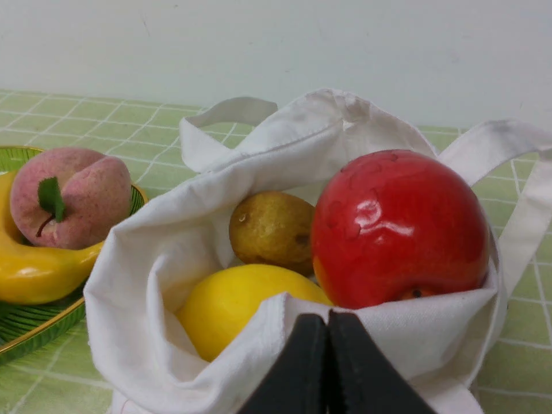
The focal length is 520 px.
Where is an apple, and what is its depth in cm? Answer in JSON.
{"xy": [399, 225], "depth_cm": 21.7}
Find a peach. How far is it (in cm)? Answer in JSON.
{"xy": [90, 173], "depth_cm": 35.9}
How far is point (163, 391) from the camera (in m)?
0.207
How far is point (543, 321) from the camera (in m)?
0.347
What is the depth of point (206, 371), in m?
0.204
